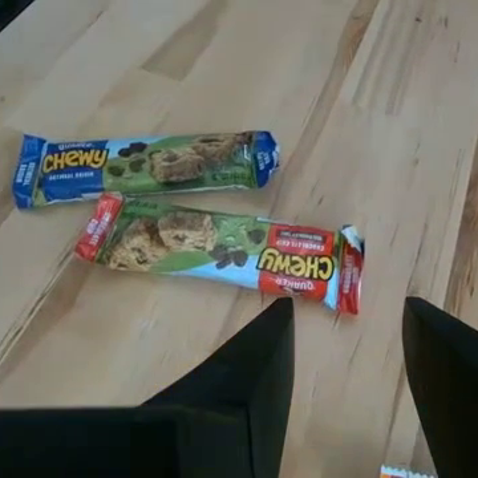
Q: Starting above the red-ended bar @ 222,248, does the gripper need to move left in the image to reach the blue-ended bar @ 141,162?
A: yes
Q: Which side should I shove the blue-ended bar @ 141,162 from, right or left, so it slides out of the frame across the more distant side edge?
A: left
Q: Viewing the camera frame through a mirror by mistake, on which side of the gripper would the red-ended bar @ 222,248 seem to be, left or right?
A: right
